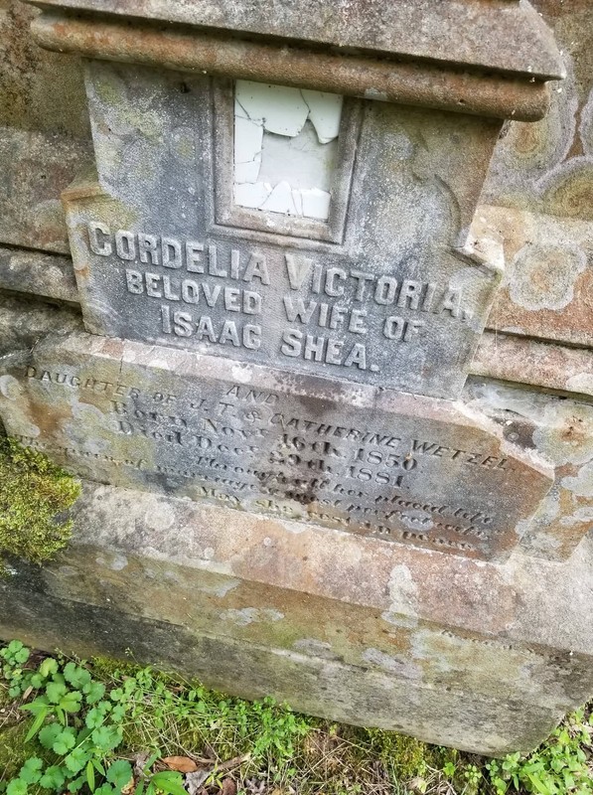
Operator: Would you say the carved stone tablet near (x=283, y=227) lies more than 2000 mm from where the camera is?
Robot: Nope
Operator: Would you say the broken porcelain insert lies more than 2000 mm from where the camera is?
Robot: Nope
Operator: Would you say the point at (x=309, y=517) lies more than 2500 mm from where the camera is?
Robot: Nope
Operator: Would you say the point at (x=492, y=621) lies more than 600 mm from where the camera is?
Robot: Yep
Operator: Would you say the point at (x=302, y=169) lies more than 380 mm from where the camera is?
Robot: Yep
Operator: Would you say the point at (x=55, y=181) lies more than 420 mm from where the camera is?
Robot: Yep
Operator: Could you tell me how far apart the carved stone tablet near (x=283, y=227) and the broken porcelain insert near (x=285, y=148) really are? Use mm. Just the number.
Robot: 91
